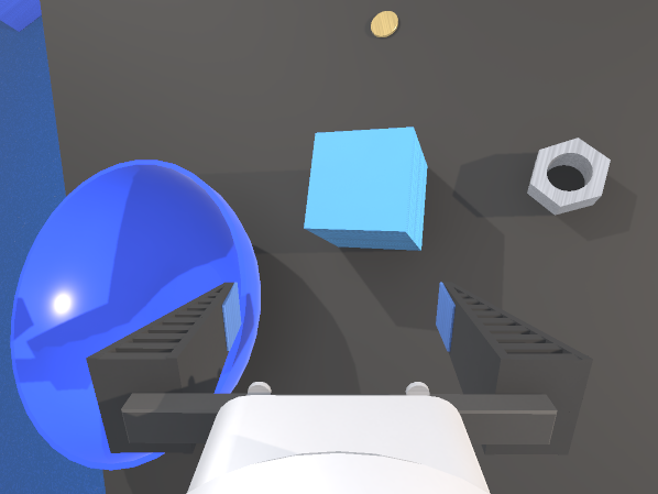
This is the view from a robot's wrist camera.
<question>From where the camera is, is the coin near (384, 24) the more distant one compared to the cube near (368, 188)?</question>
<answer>yep</answer>
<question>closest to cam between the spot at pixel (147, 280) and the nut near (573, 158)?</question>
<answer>the nut near (573, 158)</answer>
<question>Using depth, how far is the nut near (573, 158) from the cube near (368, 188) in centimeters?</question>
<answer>10.9 cm</answer>
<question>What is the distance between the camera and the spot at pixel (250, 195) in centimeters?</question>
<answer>28.5 cm</answer>
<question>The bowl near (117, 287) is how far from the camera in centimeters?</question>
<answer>29.6 cm</answer>
